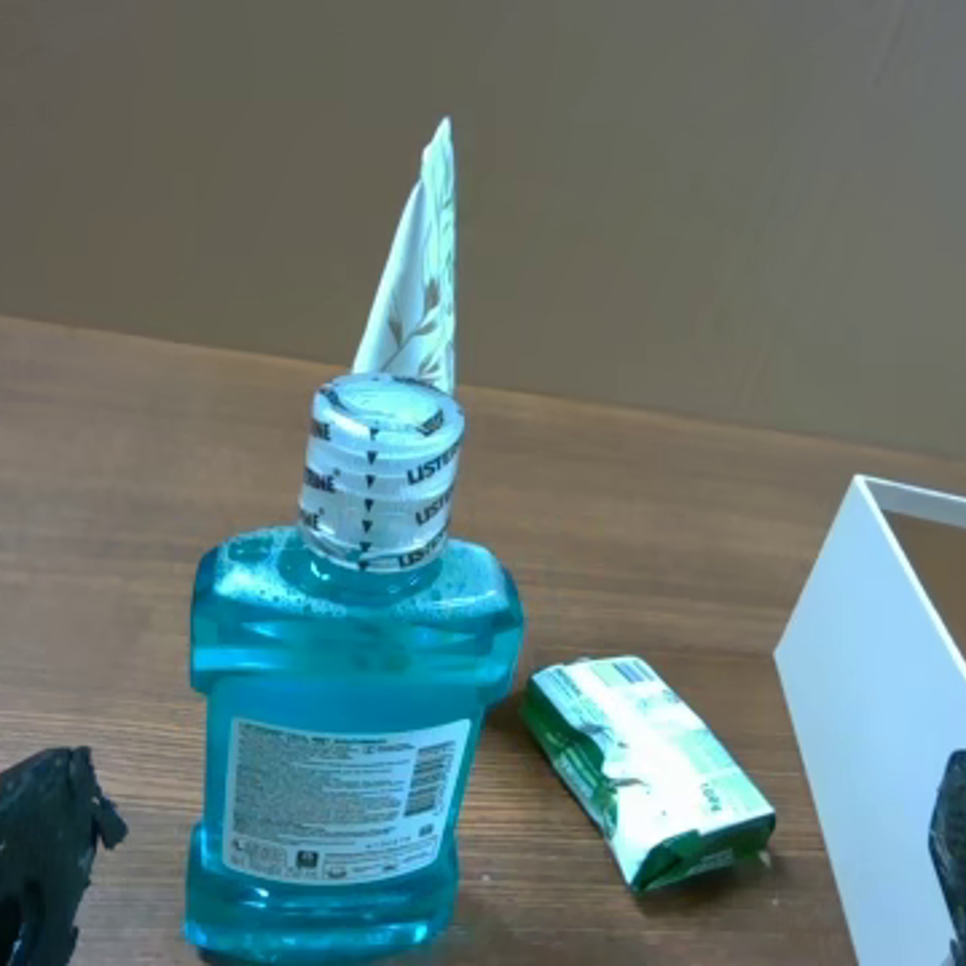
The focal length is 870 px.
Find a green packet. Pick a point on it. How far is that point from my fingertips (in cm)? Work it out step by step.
Where the fingertips would meet: at (510, 793), depth ≈ 9.5 cm
Green packet: at (650, 768), depth ≈ 29.8 cm
Ahead = object depth - fingertip depth = 29.8 - 9.5 = 20.3 cm
Right of the fingertips ≈ 4.6 cm
Down from the fingertips ≈ 6.4 cm
Total distance = √(ahead² + right² + down²) = √(20.3² + 4.6² + 6.4²) = 21.8 cm
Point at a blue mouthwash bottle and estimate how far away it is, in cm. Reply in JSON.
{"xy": [331, 739], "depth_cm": 19.7}
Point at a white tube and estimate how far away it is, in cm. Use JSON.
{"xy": [417, 269], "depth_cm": 25.6}
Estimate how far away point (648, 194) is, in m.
0.565
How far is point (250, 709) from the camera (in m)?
0.193
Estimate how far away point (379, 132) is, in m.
0.535
